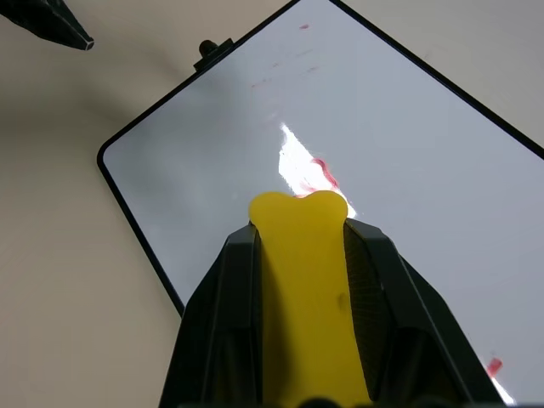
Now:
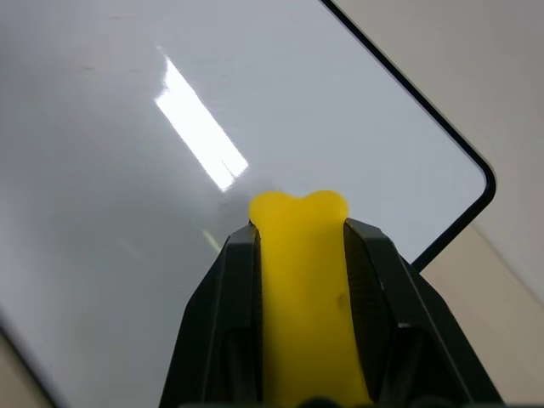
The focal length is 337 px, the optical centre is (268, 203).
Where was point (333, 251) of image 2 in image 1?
moved
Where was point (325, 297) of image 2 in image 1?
moved
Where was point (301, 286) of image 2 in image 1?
moved
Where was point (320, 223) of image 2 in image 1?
moved
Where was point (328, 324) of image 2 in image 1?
moved
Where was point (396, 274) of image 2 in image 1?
on the gripper
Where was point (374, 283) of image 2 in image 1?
on the gripper
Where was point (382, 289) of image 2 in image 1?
on the gripper
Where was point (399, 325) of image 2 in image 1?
on the gripper
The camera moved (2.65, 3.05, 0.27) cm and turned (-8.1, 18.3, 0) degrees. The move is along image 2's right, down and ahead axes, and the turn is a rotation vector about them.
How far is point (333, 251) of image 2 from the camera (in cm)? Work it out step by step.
In image 1: it moved, so can't triangulate
Depth ≈ 9.3 cm
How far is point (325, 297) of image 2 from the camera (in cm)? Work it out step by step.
In image 1: it moved, so can't triangulate
Depth ≈ 8.6 cm
